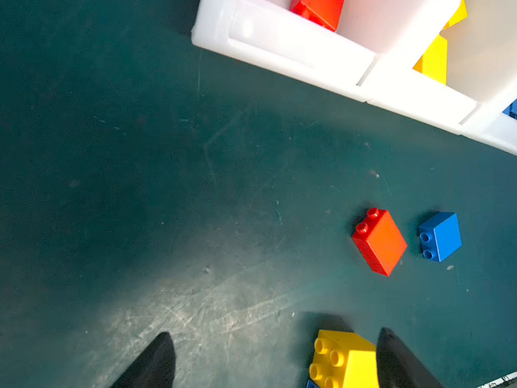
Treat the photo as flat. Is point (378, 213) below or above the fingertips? In the photo, point (378, 213) is above the fingertips.
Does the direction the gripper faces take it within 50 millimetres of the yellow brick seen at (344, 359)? No.
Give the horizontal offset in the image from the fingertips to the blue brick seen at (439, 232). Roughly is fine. Probably 151 millimetres to the right.
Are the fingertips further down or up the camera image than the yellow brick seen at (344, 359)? In the camera image, the fingertips appear further up.
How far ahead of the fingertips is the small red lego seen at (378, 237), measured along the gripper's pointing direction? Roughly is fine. Something like 108 millimetres.
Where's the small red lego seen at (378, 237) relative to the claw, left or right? My answer: right.
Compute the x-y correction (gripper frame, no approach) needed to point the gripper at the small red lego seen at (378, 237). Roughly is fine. Shift 81 millimetres to the right and 49 millimetres down.
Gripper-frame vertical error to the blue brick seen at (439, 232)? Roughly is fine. The gripper's vertical error to the blue brick seen at (439, 232), expressed in its own frame, is 69 millimetres down.
